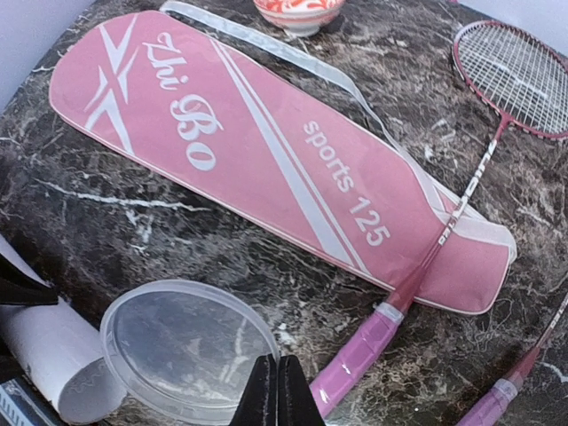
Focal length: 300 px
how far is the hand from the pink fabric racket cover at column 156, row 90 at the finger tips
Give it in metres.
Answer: 0.348 metres
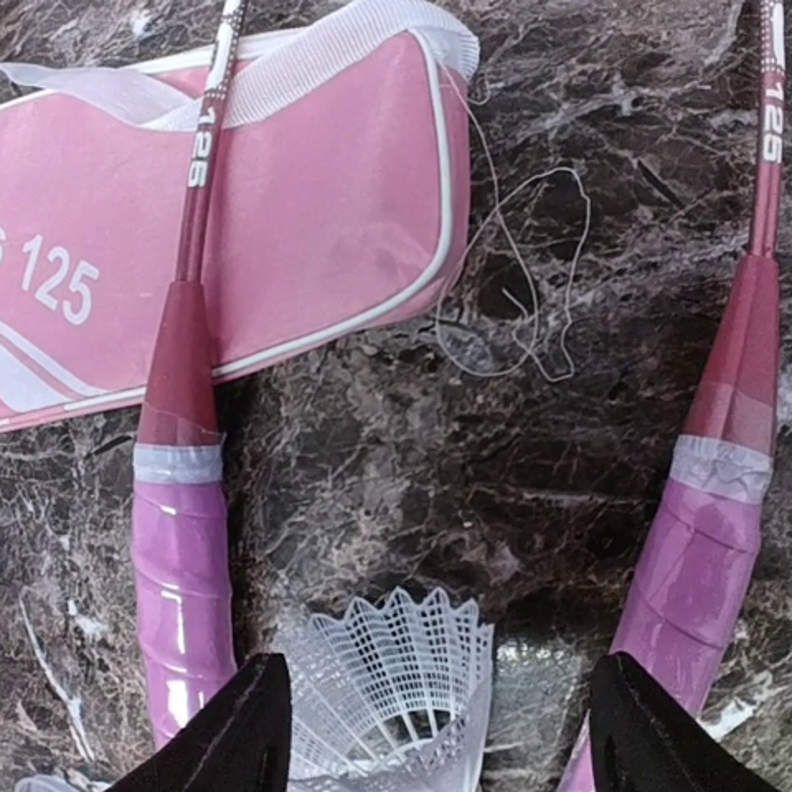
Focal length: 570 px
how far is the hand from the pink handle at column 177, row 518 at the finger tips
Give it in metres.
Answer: 0.075 metres
